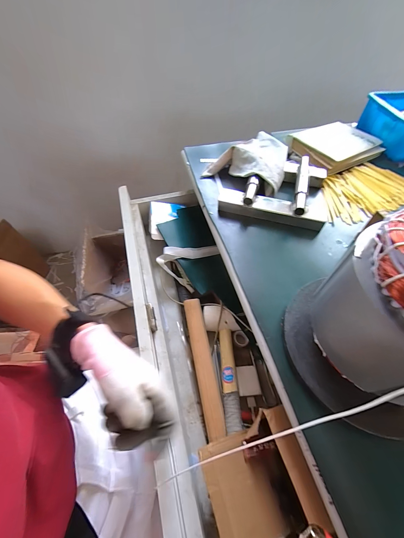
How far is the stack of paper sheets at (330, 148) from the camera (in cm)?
57.2
